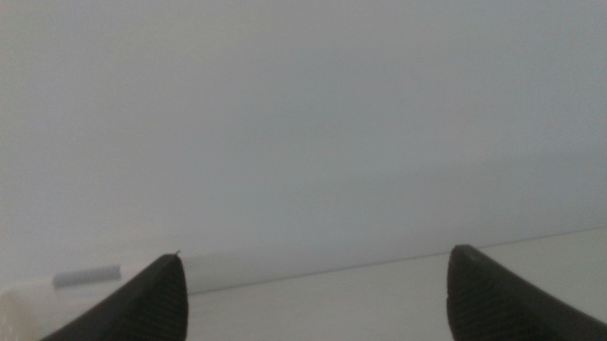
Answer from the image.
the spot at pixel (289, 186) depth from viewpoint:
608 mm
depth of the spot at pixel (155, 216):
584 mm
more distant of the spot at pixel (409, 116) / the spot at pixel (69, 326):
The spot at pixel (409, 116)
